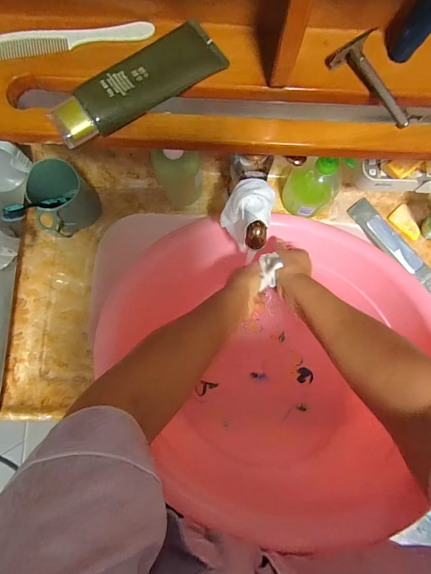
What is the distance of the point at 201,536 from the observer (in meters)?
0.228

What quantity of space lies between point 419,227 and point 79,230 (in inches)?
25.45

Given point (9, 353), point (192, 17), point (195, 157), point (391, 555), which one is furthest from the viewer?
point (9, 353)

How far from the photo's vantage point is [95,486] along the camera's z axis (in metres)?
0.171

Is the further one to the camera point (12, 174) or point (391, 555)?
point (12, 174)

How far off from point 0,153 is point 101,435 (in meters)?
0.442

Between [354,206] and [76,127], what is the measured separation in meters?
0.499

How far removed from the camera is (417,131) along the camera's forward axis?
0.902 ft

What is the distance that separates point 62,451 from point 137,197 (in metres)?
0.495

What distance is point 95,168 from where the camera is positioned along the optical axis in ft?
1.796

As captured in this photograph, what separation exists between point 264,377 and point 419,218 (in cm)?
42.2

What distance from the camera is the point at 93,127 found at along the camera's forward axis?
25.9 cm

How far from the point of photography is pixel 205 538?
22.7 cm

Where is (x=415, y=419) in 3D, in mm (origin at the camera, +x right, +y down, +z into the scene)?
(175, 116, 258)

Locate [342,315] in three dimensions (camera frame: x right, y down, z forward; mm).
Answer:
(152, 34, 353)

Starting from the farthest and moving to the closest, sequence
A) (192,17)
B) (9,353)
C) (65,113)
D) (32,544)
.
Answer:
(9,353), (192,17), (65,113), (32,544)

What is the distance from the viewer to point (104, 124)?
0.261 metres

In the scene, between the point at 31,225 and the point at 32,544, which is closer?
the point at 32,544

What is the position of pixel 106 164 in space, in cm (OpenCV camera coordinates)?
(-20.3, -22.8, 54.8)

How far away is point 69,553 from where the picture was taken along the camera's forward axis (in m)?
0.138

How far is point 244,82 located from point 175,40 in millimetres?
75

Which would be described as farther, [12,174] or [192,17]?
[12,174]

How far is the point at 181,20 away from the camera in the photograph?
0.288m
